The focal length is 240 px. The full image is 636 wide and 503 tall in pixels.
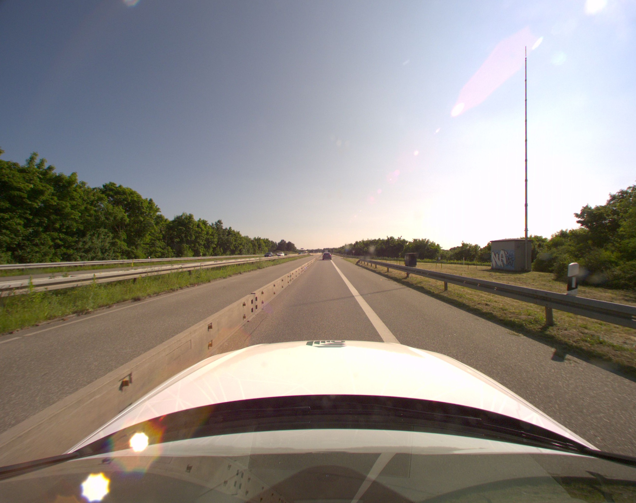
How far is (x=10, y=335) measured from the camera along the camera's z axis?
4.64 m

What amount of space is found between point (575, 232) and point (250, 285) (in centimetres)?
2561

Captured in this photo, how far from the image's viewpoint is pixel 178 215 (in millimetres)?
45234

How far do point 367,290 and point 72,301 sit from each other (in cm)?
909

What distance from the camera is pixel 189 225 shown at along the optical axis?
44.6 meters

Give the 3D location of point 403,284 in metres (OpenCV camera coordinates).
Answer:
(3.67, 1.54, 10.83)

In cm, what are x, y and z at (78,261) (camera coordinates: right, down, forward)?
(-2117, 102, 2067)

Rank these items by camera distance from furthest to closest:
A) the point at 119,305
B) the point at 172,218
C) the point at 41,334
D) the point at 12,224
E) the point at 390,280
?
the point at 172,218, the point at 12,224, the point at 390,280, the point at 119,305, the point at 41,334

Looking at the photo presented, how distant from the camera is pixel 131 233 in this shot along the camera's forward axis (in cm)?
3185

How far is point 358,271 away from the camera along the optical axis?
737 inches

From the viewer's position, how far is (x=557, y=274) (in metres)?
15.1

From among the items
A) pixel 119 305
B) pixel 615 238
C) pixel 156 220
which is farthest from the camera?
pixel 156 220

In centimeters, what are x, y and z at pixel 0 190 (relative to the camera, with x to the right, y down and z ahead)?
(-2443, -442, 1807)

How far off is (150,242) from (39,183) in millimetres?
15848

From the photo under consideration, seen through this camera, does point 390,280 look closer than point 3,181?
Yes

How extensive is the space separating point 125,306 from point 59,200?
78.8 ft

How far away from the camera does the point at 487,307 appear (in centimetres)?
606

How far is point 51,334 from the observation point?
185 inches

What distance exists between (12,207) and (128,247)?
43.5 feet

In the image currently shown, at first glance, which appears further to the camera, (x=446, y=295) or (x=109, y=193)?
(x=109, y=193)

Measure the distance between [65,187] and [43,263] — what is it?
7656mm

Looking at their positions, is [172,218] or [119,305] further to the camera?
[172,218]

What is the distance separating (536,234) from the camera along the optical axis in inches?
1766
